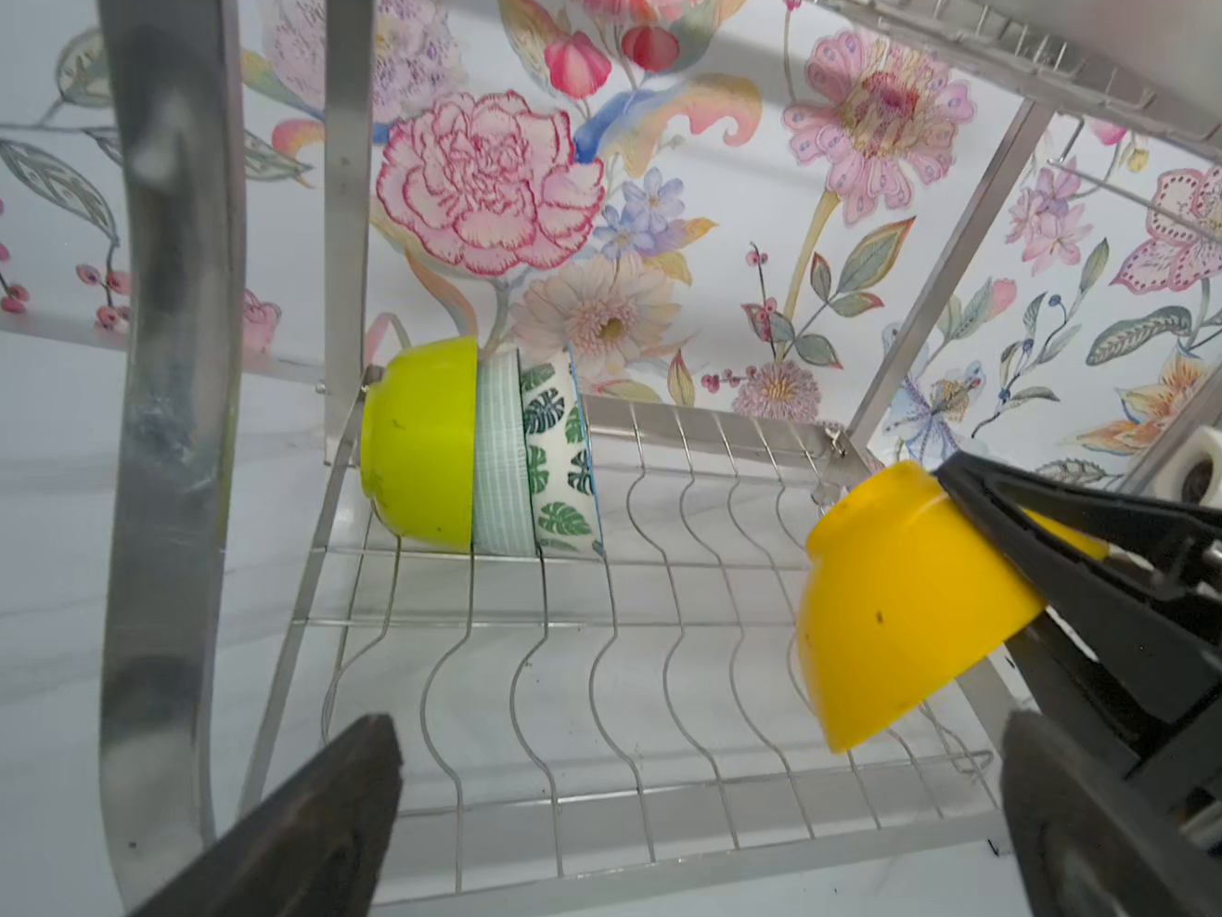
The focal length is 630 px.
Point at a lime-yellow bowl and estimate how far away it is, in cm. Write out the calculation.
Position in the image: (417, 438)
Endpoints: (360, 440), (473, 444)
Apparent size = √((473 − 360)² + (444 − 440)²) = 113 px
Physical size ≈ 5.7 cm
Distance = focal length × physical size ÷ apparent size = 630 × 5.7 ÷ 113 = 31.8 cm
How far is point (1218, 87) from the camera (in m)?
0.128
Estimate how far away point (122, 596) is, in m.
0.144
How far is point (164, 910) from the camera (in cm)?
6.0
